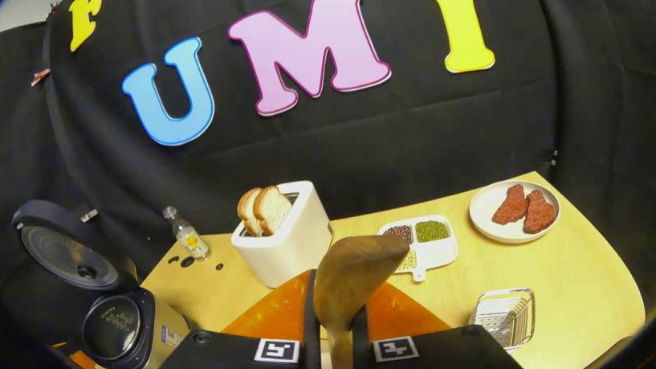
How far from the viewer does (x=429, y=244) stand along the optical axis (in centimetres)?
47.3

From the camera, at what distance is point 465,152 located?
2.261ft

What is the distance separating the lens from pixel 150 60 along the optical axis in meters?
0.543

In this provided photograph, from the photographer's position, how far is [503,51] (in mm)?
522

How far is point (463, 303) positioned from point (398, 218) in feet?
1.000

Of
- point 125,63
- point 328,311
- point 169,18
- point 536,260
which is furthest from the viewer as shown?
point 125,63

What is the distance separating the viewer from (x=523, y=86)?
1.879 ft

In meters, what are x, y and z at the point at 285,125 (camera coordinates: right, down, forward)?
(-0.114, -0.174, 0.655)

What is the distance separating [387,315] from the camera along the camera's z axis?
91 mm

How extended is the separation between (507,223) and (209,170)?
806mm

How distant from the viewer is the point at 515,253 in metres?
0.369

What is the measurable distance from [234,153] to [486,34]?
84.1cm

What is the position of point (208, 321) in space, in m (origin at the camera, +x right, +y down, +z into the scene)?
(-0.264, 0.357, 0.450)

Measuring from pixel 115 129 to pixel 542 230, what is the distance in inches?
48.96

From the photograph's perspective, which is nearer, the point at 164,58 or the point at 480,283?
the point at 480,283

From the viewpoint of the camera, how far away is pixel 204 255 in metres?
0.669

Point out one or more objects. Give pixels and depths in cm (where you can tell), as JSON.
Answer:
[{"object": "pale wooden table", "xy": [580, 279]}, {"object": "small bottle", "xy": [186, 235], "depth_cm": 61.7}, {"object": "white toaster", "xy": [287, 243], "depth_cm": 42.5}, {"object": "wooden spoon", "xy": [353, 279], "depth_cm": 8.2}]

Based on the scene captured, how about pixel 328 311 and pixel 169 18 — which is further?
pixel 169 18
